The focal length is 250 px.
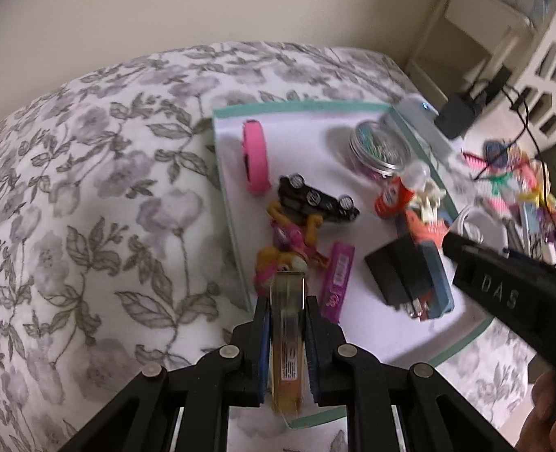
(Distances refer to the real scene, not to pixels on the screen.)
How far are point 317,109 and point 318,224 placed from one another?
0.522 ft

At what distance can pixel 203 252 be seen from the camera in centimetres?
20.5

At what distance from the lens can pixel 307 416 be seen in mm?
142

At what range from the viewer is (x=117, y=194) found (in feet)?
0.721

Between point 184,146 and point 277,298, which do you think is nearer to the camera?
point 277,298

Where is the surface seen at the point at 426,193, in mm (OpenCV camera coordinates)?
(142, -33, 209)

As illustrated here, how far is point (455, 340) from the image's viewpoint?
0.189m

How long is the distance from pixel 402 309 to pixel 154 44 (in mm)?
559

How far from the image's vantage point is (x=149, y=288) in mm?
186

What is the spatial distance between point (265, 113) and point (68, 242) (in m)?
0.256

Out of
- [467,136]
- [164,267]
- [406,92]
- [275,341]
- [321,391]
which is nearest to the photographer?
[321,391]

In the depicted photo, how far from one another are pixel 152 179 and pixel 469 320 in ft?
1.213

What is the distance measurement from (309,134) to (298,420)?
0.280m

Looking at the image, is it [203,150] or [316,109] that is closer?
[203,150]

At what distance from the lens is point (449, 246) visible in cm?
14.3

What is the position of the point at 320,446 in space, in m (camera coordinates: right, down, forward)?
(0.034, 0.178, 0.143)

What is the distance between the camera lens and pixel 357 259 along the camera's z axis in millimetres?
215

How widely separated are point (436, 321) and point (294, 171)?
0.208m

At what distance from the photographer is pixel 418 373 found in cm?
5.7

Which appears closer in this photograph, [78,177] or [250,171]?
[250,171]

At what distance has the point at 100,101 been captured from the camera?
27.8 cm

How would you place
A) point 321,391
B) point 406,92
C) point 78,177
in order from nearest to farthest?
point 321,391 < point 78,177 < point 406,92

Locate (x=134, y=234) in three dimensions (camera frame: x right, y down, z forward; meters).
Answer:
(-0.132, 0.006, 0.205)
